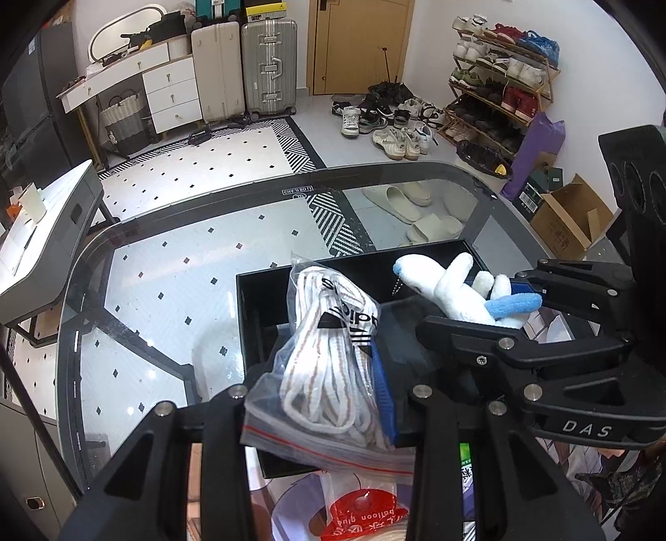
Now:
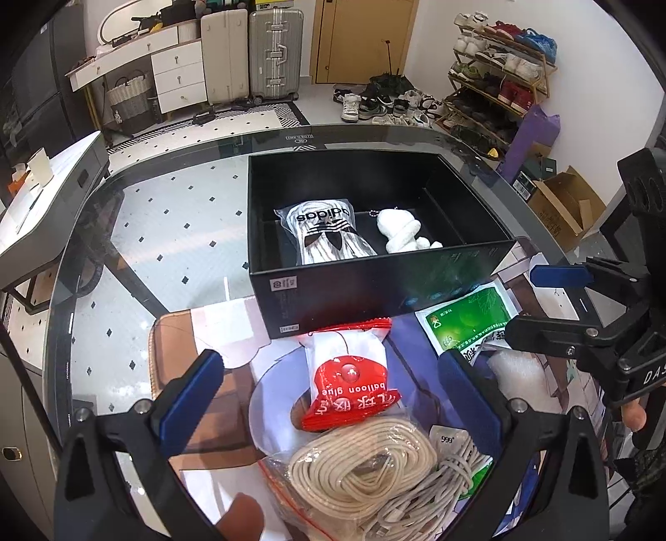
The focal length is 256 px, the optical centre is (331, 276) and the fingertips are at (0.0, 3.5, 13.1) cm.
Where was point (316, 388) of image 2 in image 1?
[332, 516]
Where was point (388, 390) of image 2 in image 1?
[396, 512]
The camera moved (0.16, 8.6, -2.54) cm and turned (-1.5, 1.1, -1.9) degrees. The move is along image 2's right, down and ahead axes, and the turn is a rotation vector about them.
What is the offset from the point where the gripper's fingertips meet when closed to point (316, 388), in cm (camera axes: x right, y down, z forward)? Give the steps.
Same point in image 1: (332, 516)
Lens distortion: too large to triangulate
Estimated depth ~ 13.7 cm
Right of the camera ~ -0.9 cm
Down from the camera ~ 6.5 cm
Offset = (right, down, depth) - fingertips = (-0.9, 6.5, 13.7) - (0.0, 3.5, 13.1) = (-0.9, 3.0, 0.6) cm
Between the fingers? no
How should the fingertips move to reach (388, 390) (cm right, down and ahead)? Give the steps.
Same point in image 1: (396, 512)
Lens distortion: too large to triangulate
Estimated depth ~ 14.1 cm
Right of the camera ~ 3.4 cm
Down from the camera ~ 6.9 cm
Offset = (right, down, depth) - fingertips = (3.4, 6.9, 14.1) - (0.0, 3.5, 13.1) = (3.4, 3.4, 1.0) cm
Between the fingers? no
